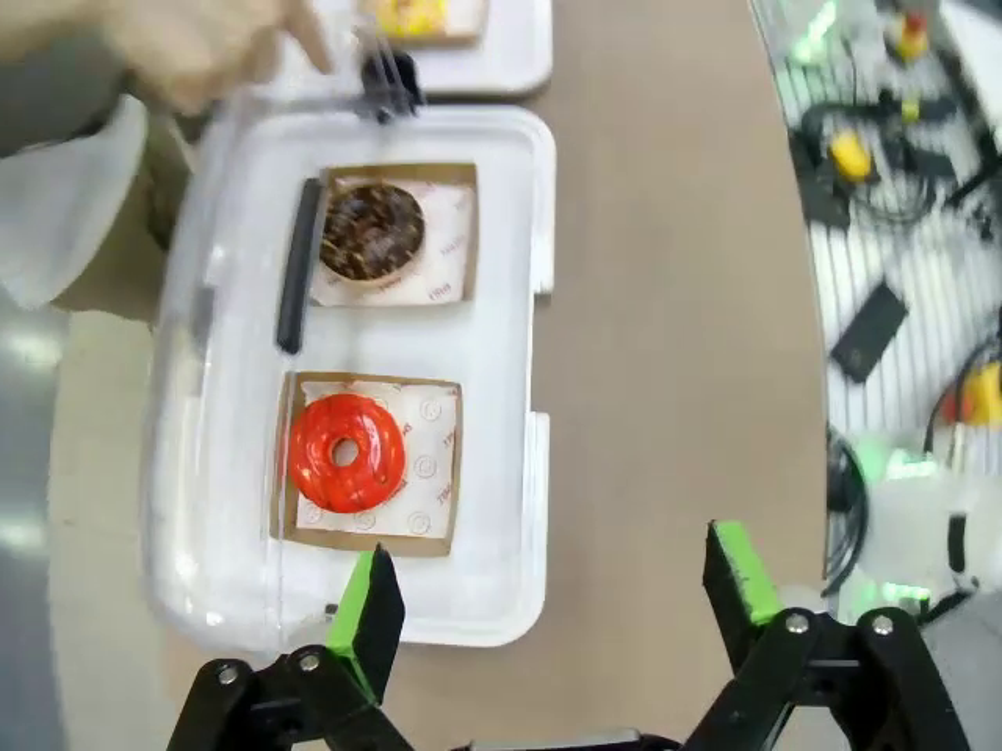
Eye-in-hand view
Estimate how far from the lens the red donut located at (338,418) is. Report lengths in inches.
Roughly 16.0 inches
From this photo, how wide is the red donut located at (338,418) in inches?
Roughly 3.4 inches
need distance the red donut located at (338,418) to the nut-flecked chocolate donut located at (373,226)
Report lengths in inches.
Roughly 6.5 inches
